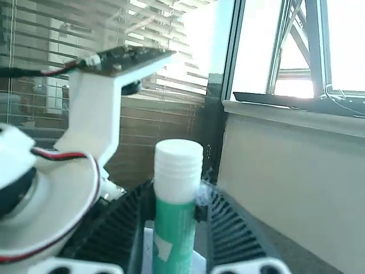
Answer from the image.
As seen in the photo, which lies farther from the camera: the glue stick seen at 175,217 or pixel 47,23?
pixel 47,23
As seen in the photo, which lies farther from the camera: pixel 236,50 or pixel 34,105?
pixel 236,50
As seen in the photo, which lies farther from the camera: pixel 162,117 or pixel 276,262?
pixel 162,117
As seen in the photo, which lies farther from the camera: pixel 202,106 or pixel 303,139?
pixel 202,106
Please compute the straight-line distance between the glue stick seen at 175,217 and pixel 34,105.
20.4 inches
